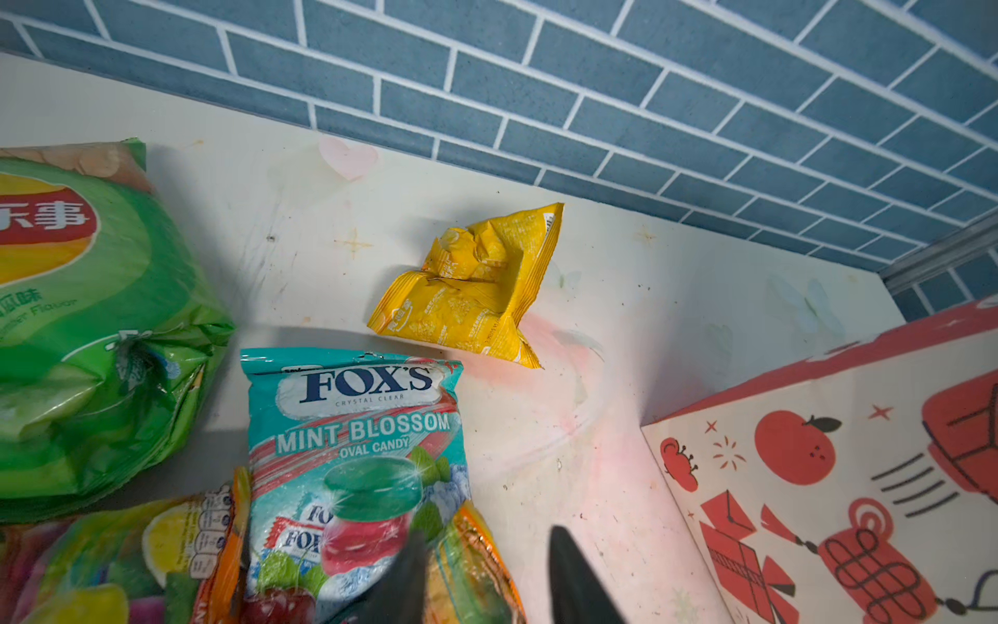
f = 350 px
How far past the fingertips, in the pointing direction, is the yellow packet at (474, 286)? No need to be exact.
~17 cm
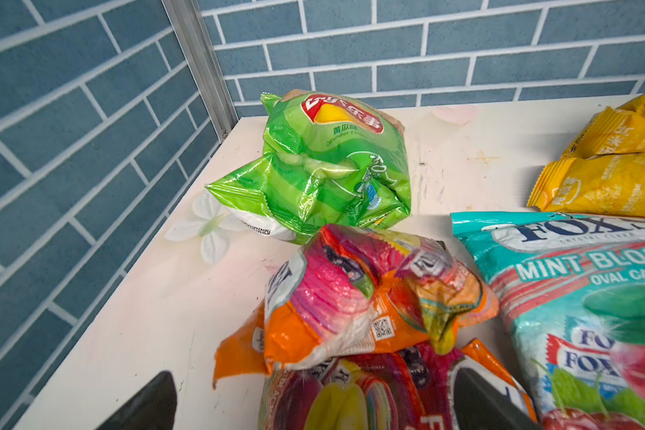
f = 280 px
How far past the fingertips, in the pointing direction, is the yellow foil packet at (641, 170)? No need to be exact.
~12 cm
